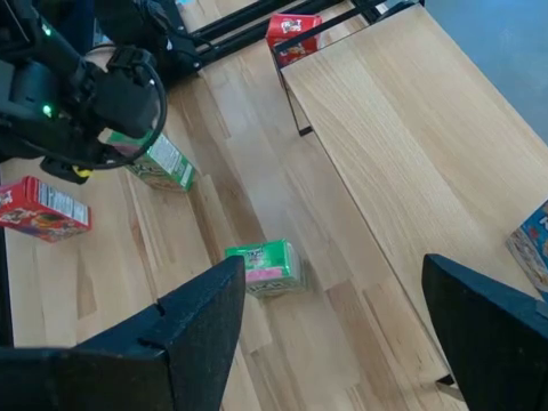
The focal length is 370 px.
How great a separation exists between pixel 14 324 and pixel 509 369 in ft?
2.280

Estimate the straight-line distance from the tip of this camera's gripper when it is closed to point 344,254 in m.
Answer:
0.409

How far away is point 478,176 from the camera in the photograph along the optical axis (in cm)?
35.4

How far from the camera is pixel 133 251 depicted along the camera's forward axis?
585mm

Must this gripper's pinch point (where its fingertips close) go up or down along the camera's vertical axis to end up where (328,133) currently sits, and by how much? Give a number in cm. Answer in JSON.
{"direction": "up", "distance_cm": 10.1}

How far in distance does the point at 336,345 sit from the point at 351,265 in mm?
105

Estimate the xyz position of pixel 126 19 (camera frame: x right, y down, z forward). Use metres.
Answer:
(-0.220, -0.277, 0.566)

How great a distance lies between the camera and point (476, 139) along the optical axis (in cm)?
36.8

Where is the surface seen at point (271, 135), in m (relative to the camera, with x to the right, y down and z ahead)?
(-0.003, -0.115, 0.609)

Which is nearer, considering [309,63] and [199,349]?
[199,349]

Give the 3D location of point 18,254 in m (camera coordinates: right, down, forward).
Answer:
(-0.416, 0.079, 0.633)

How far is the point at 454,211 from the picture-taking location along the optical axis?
34.7 cm

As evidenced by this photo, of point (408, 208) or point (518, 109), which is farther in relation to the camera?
point (518, 109)

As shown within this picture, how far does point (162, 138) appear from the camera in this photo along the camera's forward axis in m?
0.520

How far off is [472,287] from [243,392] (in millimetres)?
458

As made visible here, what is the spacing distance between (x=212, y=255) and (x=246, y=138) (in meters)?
0.200

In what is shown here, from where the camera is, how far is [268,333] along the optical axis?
1.610ft

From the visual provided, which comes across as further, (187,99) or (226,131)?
(187,99)

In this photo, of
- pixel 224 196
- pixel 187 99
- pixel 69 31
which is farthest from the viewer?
pixel 69 31

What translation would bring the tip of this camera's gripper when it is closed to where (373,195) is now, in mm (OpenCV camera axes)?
(84, -29, 266)

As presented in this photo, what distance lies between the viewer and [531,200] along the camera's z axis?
33.3 centimetres

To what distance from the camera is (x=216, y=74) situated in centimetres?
68.7

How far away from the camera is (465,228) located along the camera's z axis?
33.8 centimetres

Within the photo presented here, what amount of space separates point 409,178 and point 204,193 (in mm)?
335

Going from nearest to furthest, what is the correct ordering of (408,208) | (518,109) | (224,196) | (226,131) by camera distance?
1. (408,208)
2. (224,196)
3. (226,131)
4. (518,109)

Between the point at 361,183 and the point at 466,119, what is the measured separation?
13.3 cm

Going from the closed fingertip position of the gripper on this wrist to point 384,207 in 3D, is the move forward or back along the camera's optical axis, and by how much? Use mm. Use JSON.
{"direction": "forward", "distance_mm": 258}
